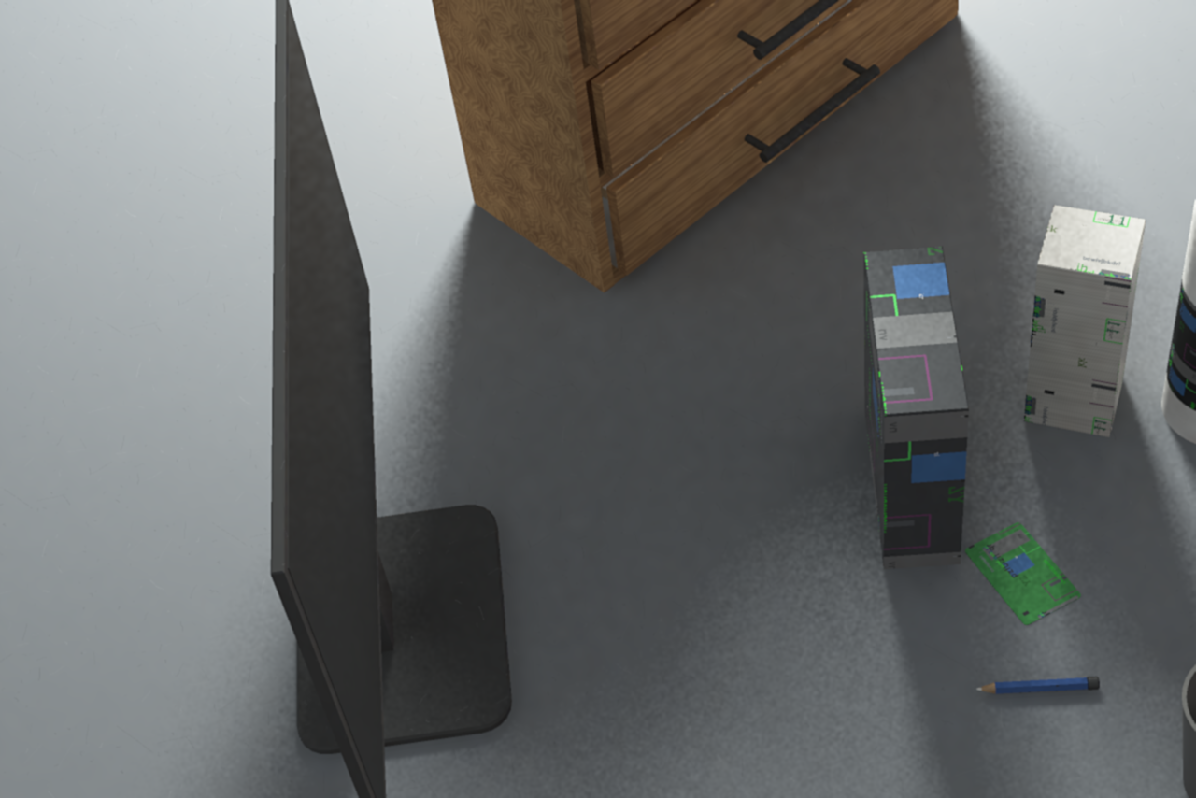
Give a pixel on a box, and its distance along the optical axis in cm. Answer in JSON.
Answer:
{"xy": [1082, 319], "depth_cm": 162.7}

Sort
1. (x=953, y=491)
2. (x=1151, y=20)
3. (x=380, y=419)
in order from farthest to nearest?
(x=1151, y=20)
(x=380, y=419)
(x=953, y=491)

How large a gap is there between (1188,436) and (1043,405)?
0.122 metres

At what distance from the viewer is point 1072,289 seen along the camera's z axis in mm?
1606

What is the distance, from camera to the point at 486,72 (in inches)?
70.82

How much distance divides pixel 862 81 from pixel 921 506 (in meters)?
0.504

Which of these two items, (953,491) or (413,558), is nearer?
(953,491)

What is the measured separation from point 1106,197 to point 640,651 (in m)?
0.639

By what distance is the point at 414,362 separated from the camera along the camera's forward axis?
1861 millimetres

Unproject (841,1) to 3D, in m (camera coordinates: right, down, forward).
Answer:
(0.224, -0.366, 1.896)

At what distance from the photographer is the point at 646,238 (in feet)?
6.141

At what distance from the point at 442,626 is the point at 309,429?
382 mm

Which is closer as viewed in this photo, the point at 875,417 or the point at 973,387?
the point at 875,417

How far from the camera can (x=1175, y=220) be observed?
1.874 metres

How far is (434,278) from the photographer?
1925mm

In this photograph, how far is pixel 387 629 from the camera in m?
1.630

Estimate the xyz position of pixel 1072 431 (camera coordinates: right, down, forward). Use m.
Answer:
(0.399, 0.027, 1.735)

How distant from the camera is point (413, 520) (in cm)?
173.4
